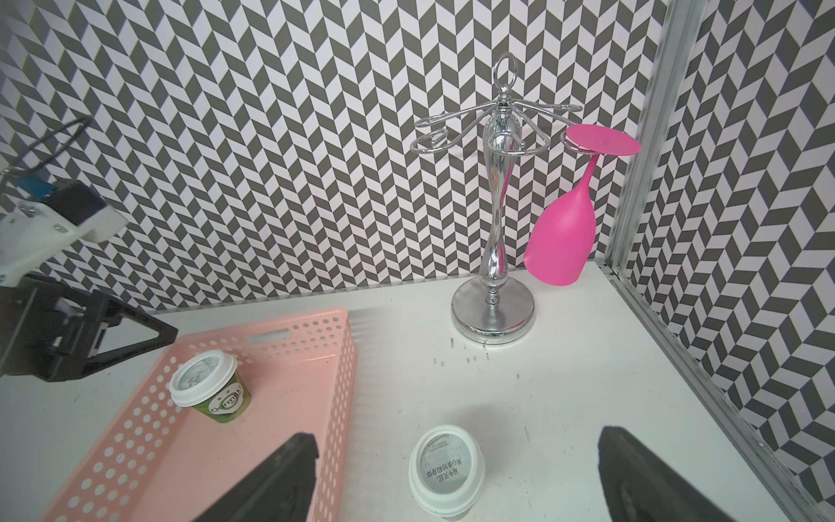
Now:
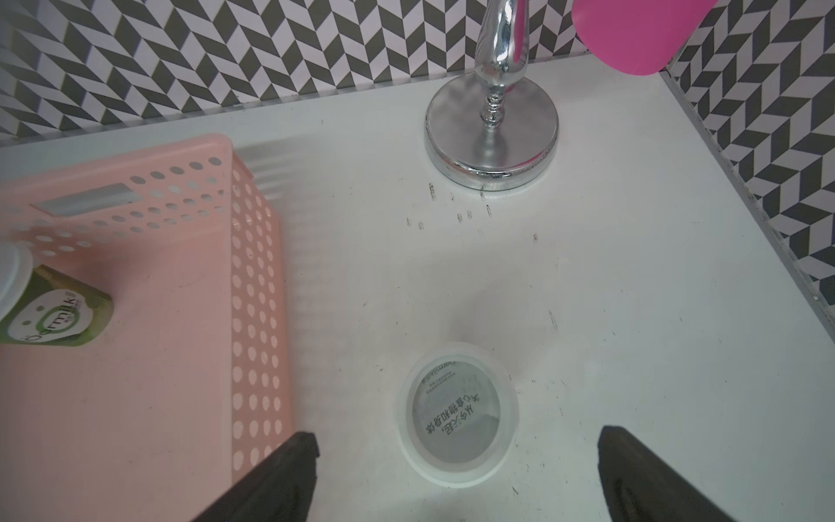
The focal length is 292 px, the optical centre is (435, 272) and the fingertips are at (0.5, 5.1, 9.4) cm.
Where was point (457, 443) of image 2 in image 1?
[445, 485]
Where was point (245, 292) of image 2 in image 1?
[337, 391]
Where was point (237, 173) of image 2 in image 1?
[345, 326]
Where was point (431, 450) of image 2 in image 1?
[428, 484]
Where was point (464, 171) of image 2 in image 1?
[474, 331]
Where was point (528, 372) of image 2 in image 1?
[506, 470]
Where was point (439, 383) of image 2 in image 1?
[438, 447]
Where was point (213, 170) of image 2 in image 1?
[332, 323]
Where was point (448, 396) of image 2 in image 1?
[443, 458]
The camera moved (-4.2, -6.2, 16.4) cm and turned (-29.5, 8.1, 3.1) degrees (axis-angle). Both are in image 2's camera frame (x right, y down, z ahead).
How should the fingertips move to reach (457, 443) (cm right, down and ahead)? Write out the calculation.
In image 1: (445, 485)
Lens distortion: small
Without the rotation = (445, 485) rotated by (29.5, -8.1, -3.1) degrees = (411, 306)
Disparity in y = 306 − 443 = -137 px
Pixels from centre = 306 − 272 = 34 px
Depth = (focal length × move down − pixels from centre × move ahead) / disparity = (292 × (-6.2) − 34 × 16.4) / (-137) = (-1810.4 − 557.6) / (-137) = -2368 / (-137) = 17.3 cm
Right of the camera ≈ 1.2 cm
Down from the camera ≈ 9.4 cm
Offset = (right, down, depth) − fingertips = (1.2, 9.4, 17.3) − (0.5, 5.1, 9.4) = (0.7, 4.3, 7.9) cm
Between the fingers? no
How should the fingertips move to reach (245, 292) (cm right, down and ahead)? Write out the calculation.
In image 1: (337, 391)
Lens distortion: small, but non-square pixels can throw off triangulation
Estimated depth ≈ 19.8 cm
Right of the camera = (x − centre x) × depth / focal length = (245 − 435) × 19.8 / 292 = -12.9 cm
Down from the camera = (y − centre y) × depth / focal length = (292 − 272) × 19.8 / 292 = 1.4 cm
Offset = (right, down, depth) − fingertips = (-12.9, 1.4, 19.8) − (0.5, 5.1, 9.4) = (-13.4, -3.7, 10.4) cm
Between the fingers? no
